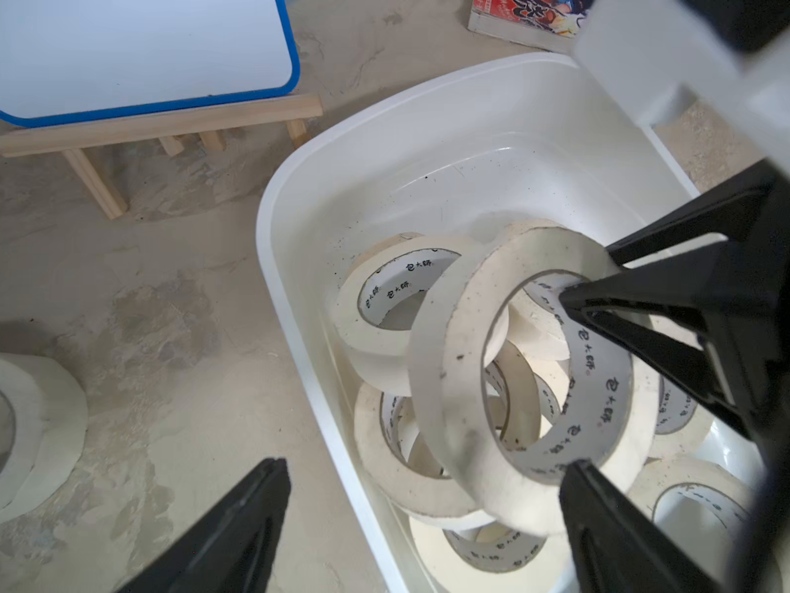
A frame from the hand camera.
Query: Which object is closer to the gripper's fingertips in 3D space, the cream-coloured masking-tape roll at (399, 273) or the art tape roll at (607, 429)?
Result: The art tape roll
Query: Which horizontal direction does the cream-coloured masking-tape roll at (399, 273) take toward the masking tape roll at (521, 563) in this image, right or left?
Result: Right
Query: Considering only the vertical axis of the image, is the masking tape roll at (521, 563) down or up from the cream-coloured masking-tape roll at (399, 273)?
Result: Down
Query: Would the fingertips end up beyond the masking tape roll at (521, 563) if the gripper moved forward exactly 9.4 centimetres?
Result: Yes
